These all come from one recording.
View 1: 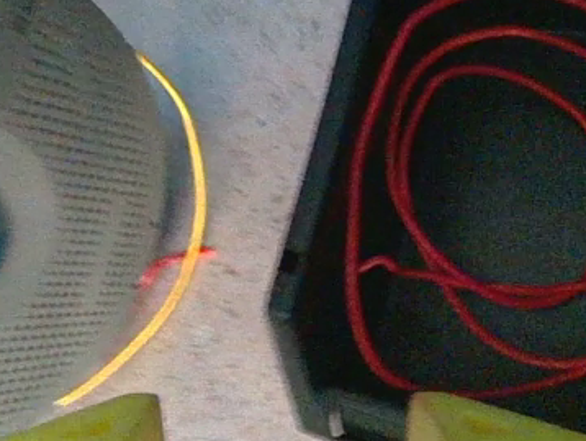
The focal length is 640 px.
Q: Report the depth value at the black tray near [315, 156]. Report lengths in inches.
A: approximately 7.7 inches
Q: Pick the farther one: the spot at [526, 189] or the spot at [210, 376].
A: the spot at [210, 376]
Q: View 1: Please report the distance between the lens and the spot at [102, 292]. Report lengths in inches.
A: approximately 10.0 inches
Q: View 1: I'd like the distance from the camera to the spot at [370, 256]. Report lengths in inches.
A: approximately 8.6 inches
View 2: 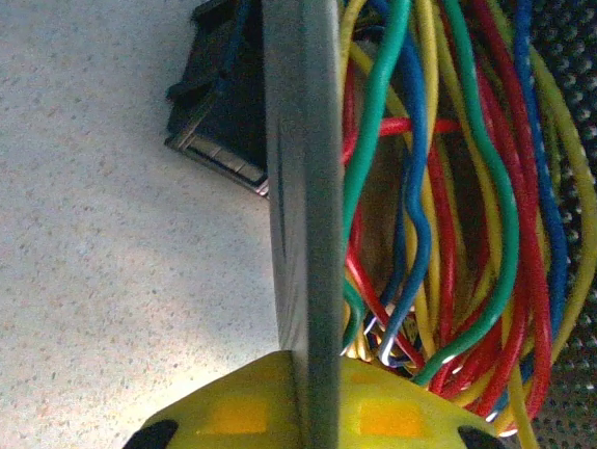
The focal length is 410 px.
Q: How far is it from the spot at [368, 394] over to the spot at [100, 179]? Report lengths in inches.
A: approximately 12.6 inches
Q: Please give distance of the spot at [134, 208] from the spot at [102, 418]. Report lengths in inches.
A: approximately 6.8 inches
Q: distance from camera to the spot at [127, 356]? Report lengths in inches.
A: approximately 13.5 inches
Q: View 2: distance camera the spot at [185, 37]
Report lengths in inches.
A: approximately 15.7 inches
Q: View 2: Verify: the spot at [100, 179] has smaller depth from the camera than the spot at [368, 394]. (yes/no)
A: no
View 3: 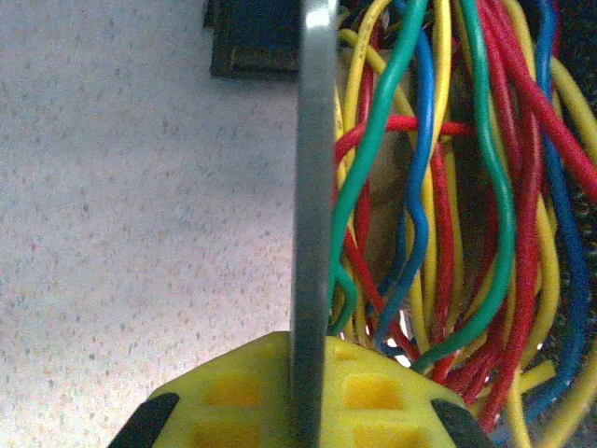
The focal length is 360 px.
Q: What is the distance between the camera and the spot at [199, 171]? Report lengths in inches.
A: approximately 11.4 inches
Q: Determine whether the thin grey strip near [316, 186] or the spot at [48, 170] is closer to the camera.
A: the thin grey strip near [316, 186]
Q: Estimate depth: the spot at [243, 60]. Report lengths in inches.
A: approximately 10.5 inches
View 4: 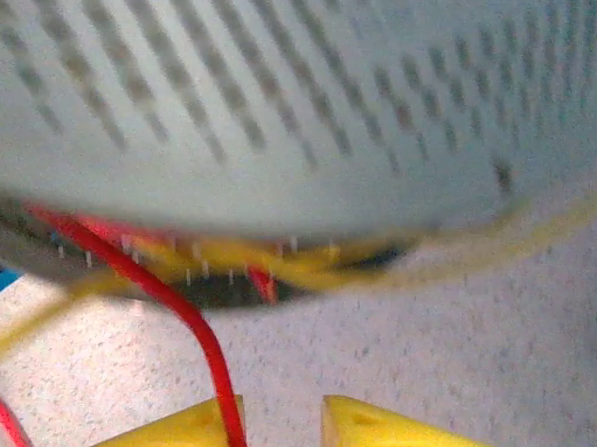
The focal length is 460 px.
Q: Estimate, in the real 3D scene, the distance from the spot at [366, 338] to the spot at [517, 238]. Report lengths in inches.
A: approximately 5.1 inches
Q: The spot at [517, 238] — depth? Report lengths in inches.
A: approximately 13.0 inches
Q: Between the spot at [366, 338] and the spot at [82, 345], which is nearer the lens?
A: the spot at [366, 338]
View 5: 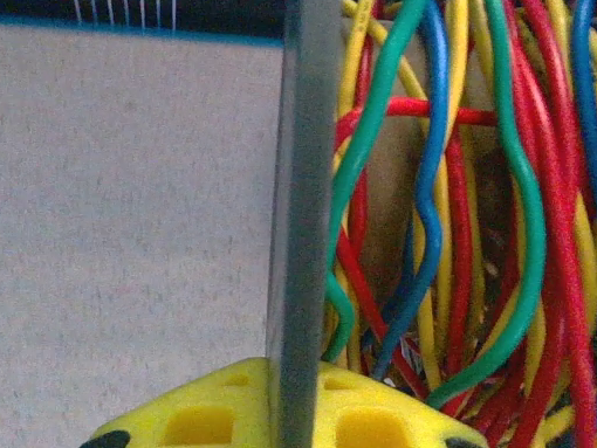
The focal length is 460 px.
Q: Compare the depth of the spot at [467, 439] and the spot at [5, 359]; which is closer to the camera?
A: the spot at [467, 439]
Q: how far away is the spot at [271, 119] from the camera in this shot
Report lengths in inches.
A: approximately 20.2 inches
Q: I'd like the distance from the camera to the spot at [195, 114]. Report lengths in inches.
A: approximately 19.4 inches
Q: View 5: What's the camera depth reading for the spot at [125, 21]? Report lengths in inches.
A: approximately 21.3 inches
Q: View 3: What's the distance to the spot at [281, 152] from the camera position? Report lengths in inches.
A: approximately 12.4 inches
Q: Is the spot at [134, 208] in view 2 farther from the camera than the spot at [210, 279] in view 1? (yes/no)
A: yes
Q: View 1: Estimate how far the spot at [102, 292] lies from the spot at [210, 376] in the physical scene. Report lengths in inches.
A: approximately 2.5 inches
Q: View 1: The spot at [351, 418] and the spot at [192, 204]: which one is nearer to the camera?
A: the spot at [351, 418]
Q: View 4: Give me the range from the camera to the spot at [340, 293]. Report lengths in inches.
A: approximately 13.8 inches
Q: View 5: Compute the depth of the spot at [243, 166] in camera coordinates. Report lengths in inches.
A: approximately 18.6 inches
